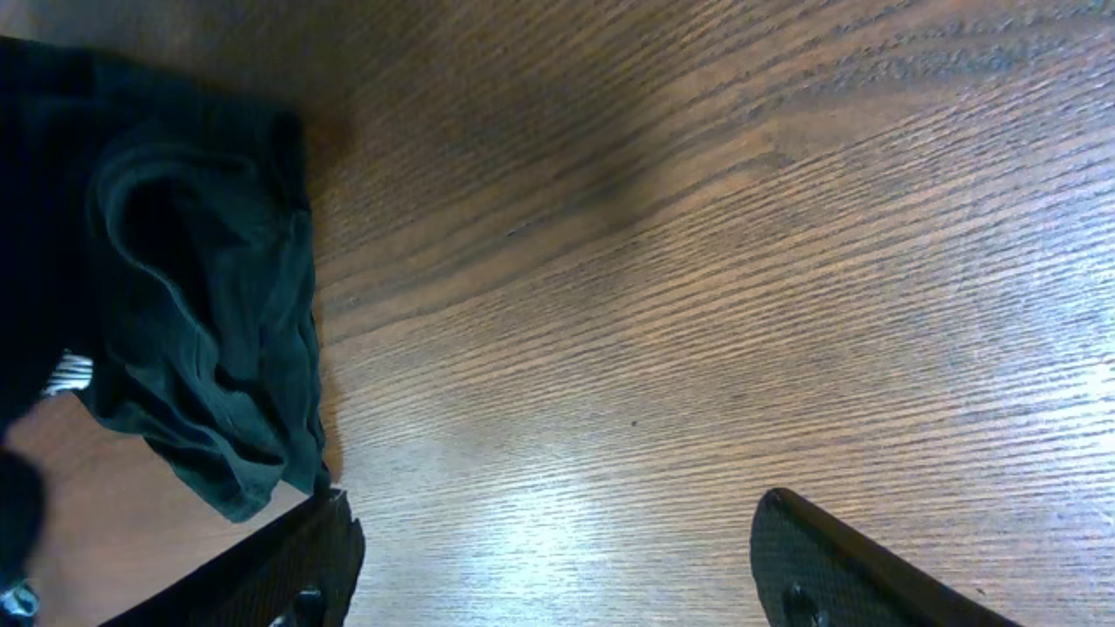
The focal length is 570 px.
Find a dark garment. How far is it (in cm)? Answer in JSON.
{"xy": [157, 164], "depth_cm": 17.0}
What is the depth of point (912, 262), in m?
0.12
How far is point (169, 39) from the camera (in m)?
0.19
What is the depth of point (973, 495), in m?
0.14
